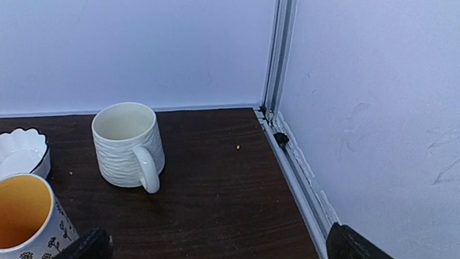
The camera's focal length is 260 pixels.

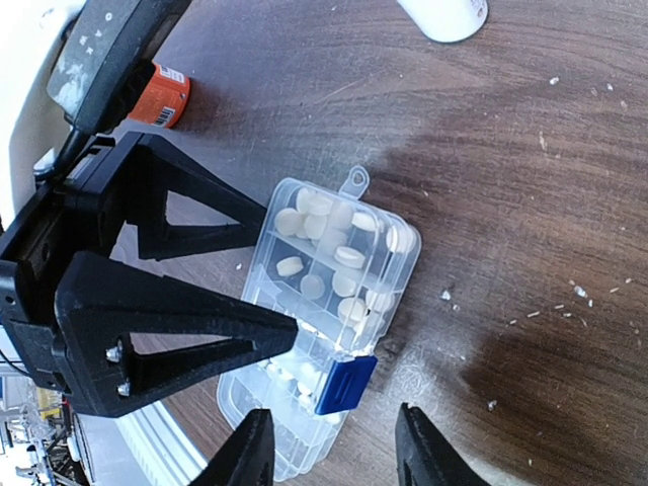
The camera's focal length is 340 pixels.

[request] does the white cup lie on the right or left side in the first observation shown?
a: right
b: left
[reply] b
